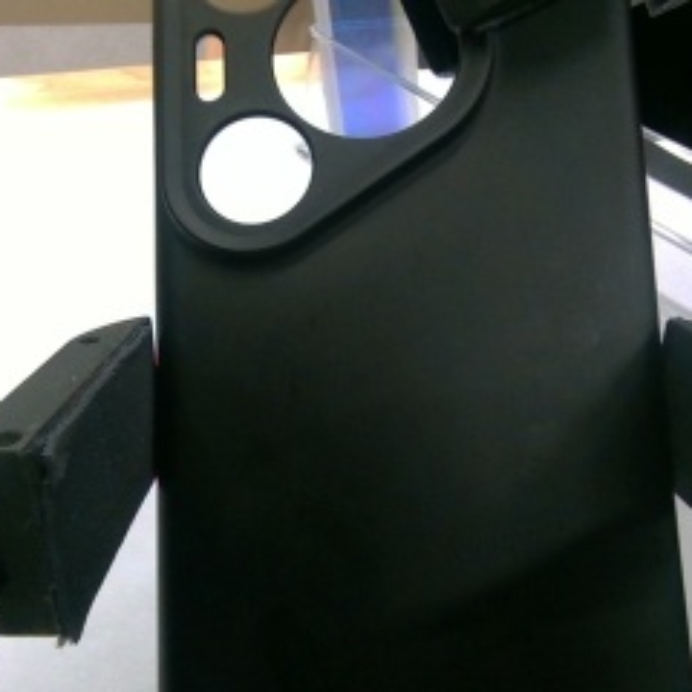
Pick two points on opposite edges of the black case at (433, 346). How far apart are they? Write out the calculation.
Physical size: about 7.5 cm
Opposite edges: (160, 346), (658, 346)
Apparent size = 658 - 160 = 498 px
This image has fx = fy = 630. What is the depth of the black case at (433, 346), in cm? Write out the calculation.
Depth = focal length * physical size / apparent size = 630 * 7.5 / 498 = 9.5 cm
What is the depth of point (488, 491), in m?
0.091
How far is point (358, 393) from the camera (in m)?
0.093
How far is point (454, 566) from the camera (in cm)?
9.0
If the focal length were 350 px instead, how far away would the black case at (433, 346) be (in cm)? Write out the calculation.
Depth = focal length * physical size / apparent size = 350 * 7.5 / 498 = 5.3 cm
